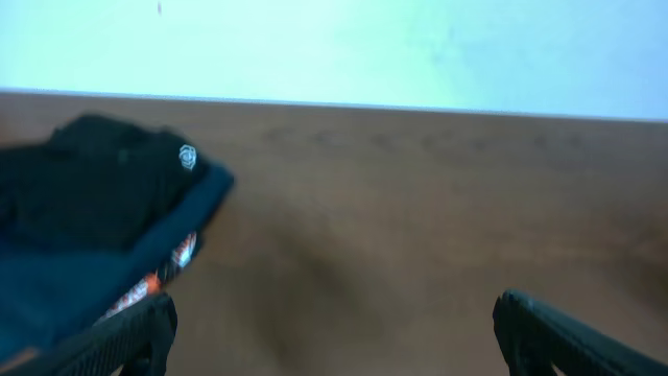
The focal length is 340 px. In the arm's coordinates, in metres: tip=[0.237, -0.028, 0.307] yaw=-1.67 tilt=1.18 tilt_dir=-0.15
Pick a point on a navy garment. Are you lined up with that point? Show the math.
Navy garment: pixel (61, 286)
Spot straight below the gripper: below the picture
Offset right in the picture ~ -0.227 m
Offset up in the picture ~ 0.095 m
Picture right, in the arm's axes = (cos(yaw), sin(yaw)) = (cos(-1.67), sin(-1.67)) = (-0.099, -0.995)
Picture up, in the arm's axes = (-sin(yaw), cos(yaw)) = (0.995, -0.099)
Move = offset right * picture right + offset up * picture up = -0.227 * (-0.099, -0.995) + 0.095 * (0.995, -0.099) = (0.117, 0.216) m
Target = tip + move = (0.237, -0.028) + (0.117, 0.216) = (0.354, 0.188) m
Distance to move = sqrt(0.117**2 + 0.216**2) = 0.246 m
Lined up (within 0.02 m)? 0.246 >= 0.02, so no
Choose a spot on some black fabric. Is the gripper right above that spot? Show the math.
Black fabric: pixel (91, 184)
Spot straight below the gripper: below the picture
Offset right in the picture ~ -0.227 m
Offset up in the picture ~ 0.186 m
Picture right, in the arm's axes = (cos(yaw), sin(yaw)) = (cos(-1.67), sin(-1.67)) = (-0.099, -0.995)
Picture up, in the arm's axes = (-sin(yaw), cos(yaw)) = (0.995, -0.099)
Move = offset right * picture right + offset up * picture up = -0.227 * (-0.099, -0.995) + 0.186 * (0.995, -0.099) = (0.208, 0.207) m
Target = tip + move = (0.237, -0.028) + (0.208, 0.207) = (0.445, 0.179) m
Distance to move = sqrt(0.208**2 + 0.207**2) = 0.293 m
Lined up (within 0.02 m)? 0.293 >= 0.02, so no
